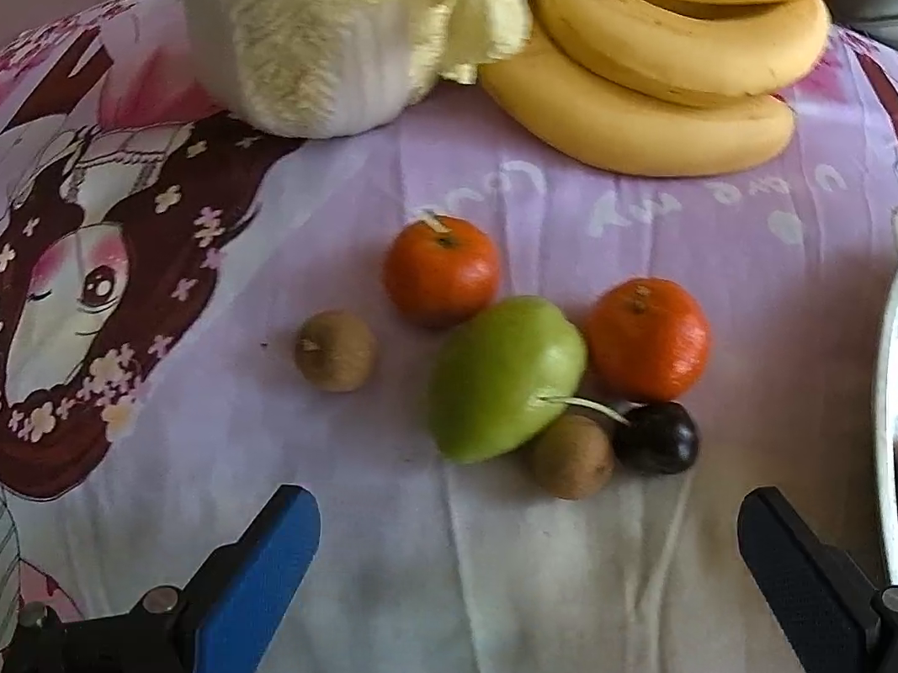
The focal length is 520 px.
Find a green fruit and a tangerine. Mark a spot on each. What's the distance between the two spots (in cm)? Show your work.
Green fruit: pixel (507, 369), depth ≈ 13.9 cm
Tangerine: pixel (646, 331), depth ≈ 15.1 cm
Offset in the image plane ≈ 4.2 cm
Depth offset = 15.1 − 13.9 = 1.2 cm
Distance = √(offset in the image plane² + depth offset²) = √(4.2² + 1.2²) = 4.4 cm
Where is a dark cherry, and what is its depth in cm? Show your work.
Position in the image: (661, 442)
Opposite edges: (656, 403), (656, 474)
Span in pixels = 474 − 403 = 71 px
Real span ≈ 2.2 cm
Distance = focal length × real span ÷ span in pixels = 520 × 2.2 ÷ 71 = 16.1 cm
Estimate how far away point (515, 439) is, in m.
0.144
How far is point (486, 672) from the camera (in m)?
0.133
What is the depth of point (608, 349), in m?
0.155
